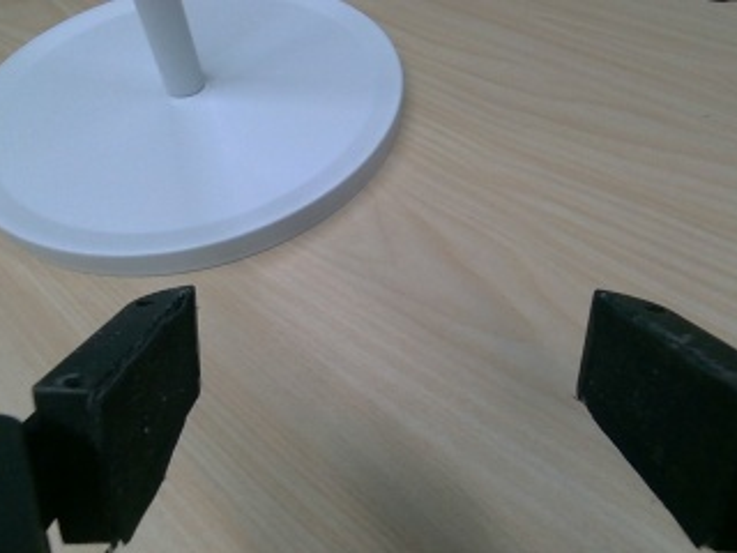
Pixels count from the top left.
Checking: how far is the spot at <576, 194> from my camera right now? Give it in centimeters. 20.7 cm, roughly.
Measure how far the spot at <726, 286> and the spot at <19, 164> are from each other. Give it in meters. Somewhere around 0.282 m.
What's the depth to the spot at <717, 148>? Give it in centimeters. Around 22.1 cm.
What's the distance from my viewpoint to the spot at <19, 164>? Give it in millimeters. The depth is 207 mm.
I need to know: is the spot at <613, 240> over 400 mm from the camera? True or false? false
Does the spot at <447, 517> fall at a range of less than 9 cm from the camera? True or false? false
